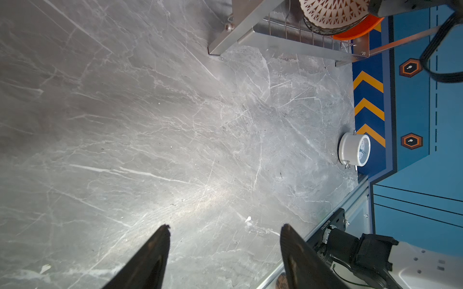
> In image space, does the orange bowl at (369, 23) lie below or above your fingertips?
In the image, the orange bowl at (369, 23) is above the fingertips.
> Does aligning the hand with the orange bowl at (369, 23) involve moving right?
yes
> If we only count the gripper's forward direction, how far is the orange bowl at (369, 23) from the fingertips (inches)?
Close to 11.5 in.
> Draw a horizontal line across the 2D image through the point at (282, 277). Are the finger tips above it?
Yes.
